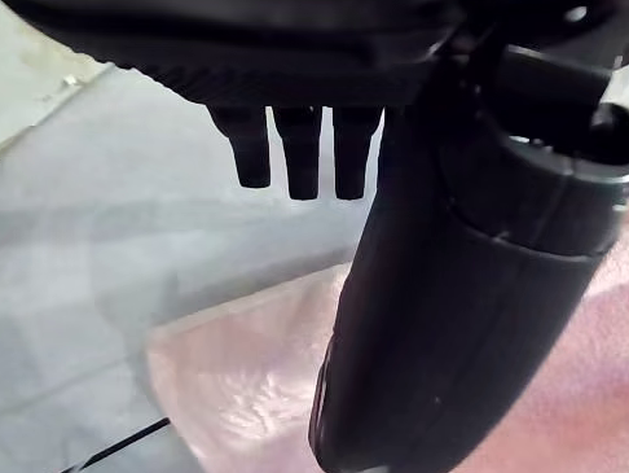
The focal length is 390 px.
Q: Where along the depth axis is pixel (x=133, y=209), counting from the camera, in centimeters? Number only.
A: 31.0
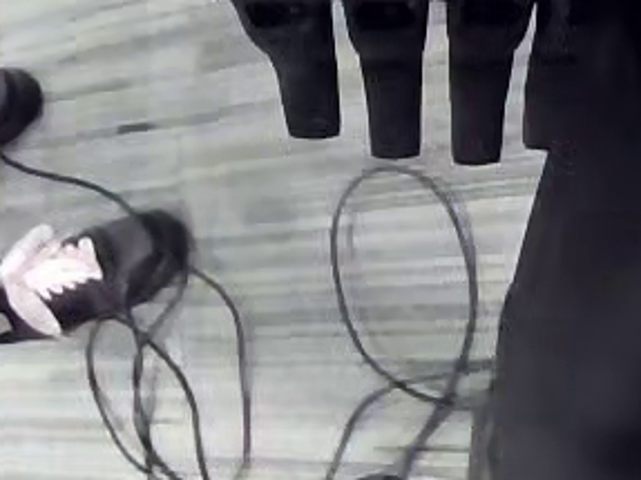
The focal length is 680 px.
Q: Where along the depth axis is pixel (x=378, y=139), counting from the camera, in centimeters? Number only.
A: 16.9
